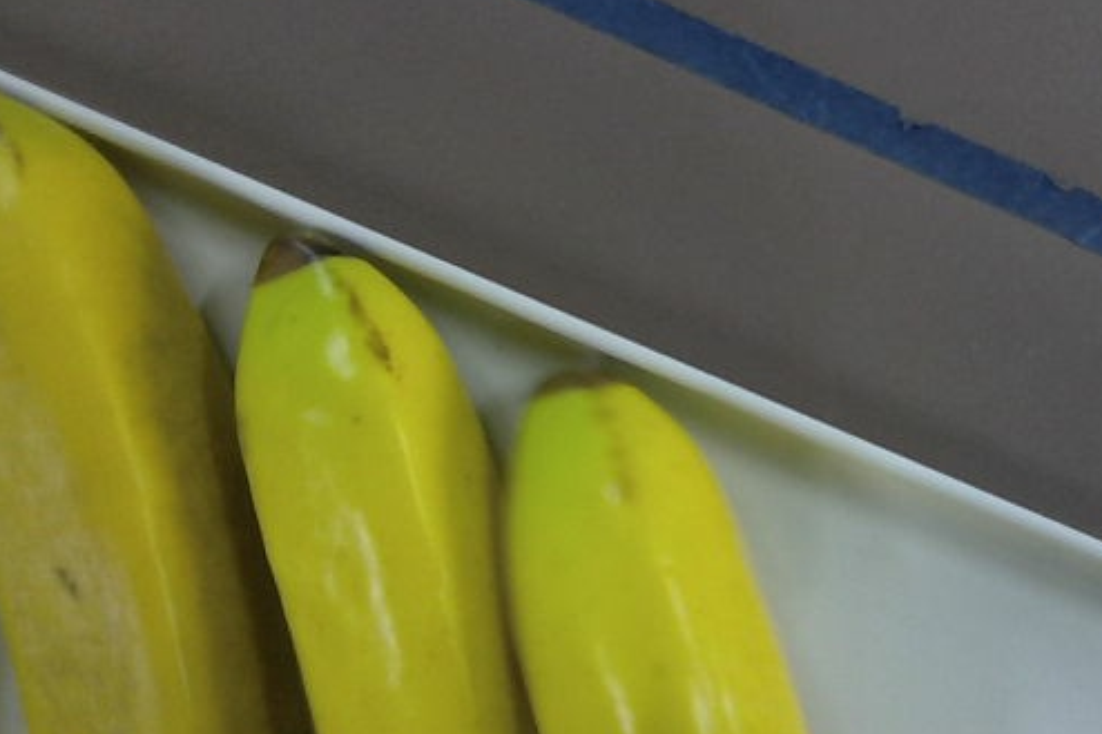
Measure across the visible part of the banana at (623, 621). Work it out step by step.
Physical span ≈ 3.7 cm
Endpoints: (520, 653), (755, 582)
Span in pixels = √((755 − 520)² + (653 − 582)²) = 245 px
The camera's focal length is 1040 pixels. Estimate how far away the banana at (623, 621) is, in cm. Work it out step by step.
Depth = focal length × physical span ÷ span in pixels = 1040 × 3.7 ÷ 245 = 15.7 cm
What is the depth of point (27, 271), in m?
0.155
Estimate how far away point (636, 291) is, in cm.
19.1
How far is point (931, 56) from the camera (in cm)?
19.5
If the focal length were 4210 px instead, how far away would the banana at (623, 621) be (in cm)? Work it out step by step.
Depth = focal length × physical span ÷ span in pixels = 4210 × 3.7 ÷ 245 = 63.6 cm
